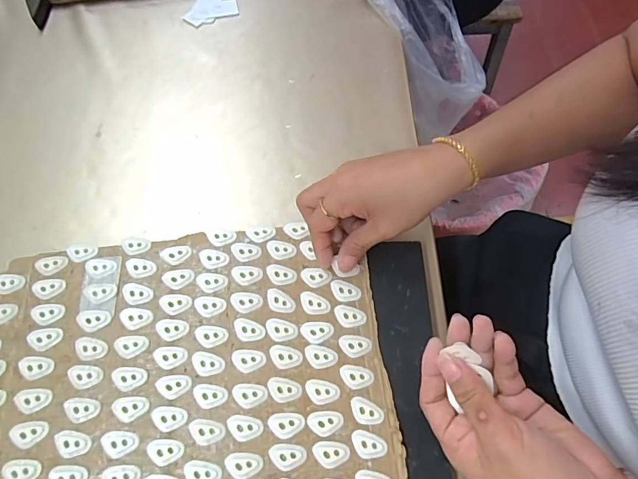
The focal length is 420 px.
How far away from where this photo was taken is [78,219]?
0.405m

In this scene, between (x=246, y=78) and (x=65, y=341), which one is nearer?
(x=65, y=341)

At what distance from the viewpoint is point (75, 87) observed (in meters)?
0.475

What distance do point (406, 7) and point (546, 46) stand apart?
5.644 feet

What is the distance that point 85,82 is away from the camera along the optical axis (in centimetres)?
47.8

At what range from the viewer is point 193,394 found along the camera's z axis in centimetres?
32.0

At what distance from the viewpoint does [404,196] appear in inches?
12.15

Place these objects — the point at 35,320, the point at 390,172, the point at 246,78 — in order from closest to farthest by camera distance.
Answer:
the point at 390,172
the point at 35,320
the point at 246,78

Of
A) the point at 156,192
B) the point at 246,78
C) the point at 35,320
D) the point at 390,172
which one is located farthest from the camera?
the point at 246,78

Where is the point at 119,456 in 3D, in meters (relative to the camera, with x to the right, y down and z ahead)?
(-0.139, 0.151, 0.302)

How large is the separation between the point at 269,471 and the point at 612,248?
260 mm

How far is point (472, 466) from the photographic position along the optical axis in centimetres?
25.6

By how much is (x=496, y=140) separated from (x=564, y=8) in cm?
201.4

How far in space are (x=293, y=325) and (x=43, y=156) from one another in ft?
1.055

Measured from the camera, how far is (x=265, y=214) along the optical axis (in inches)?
16.12

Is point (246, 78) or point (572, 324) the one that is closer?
point (572, 324)

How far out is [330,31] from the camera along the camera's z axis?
0.511 meters

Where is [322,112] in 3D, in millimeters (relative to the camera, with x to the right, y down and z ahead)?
(4, -138, 456)

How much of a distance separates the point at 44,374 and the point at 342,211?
25.5cm

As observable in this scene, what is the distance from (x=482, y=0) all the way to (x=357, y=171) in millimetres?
654

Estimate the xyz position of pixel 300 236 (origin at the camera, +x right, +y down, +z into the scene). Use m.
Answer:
(-0.016, -0.003, 0.372)

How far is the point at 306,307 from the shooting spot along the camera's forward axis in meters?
0.347

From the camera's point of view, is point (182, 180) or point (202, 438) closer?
point (202, 438)
